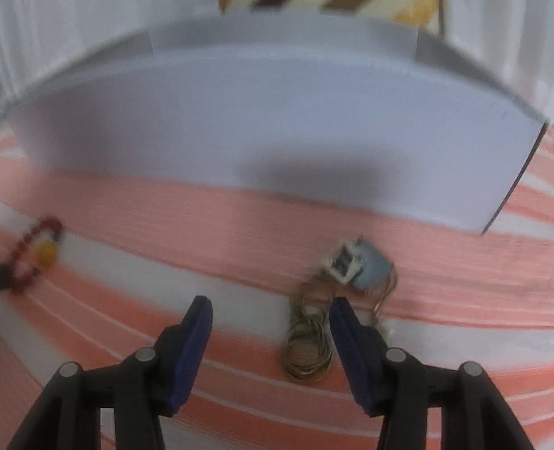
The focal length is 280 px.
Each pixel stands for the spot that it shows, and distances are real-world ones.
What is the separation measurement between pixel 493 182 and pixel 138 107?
22.9 centimetres

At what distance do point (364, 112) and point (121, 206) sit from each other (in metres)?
0.182

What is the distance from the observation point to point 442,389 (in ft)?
0.203

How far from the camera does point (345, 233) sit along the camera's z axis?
0.540ft

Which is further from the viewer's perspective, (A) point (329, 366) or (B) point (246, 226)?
(B) point (246, 226)

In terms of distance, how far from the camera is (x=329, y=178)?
164 mm

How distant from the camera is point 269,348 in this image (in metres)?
0.121

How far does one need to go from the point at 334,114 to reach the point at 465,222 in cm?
11.8

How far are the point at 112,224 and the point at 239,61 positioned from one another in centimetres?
14.3

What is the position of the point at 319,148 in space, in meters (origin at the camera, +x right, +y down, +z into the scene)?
(0.024, -0.043, 0.149)

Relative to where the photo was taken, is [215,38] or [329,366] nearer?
[329,366]

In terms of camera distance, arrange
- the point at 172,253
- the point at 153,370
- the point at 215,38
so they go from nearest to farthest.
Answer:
the point at 153,370 < the point at 172,253 < the point at 215,38

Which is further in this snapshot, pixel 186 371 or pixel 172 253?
pixel 172 253

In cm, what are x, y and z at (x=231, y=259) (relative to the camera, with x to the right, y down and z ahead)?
(-2.6, 2.0, 15.5)

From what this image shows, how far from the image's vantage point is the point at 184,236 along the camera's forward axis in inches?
6.57

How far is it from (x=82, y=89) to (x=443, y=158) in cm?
24.2

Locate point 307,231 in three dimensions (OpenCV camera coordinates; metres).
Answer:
(0.018, 0.004, 0.166)

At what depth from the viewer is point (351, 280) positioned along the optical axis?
0.433ft

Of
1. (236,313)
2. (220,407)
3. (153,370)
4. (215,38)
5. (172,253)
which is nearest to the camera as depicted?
(153,370)

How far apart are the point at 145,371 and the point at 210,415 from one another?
0.055 m

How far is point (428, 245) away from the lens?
156 mm

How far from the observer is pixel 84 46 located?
0.445 meters

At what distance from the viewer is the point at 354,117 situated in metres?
0.129
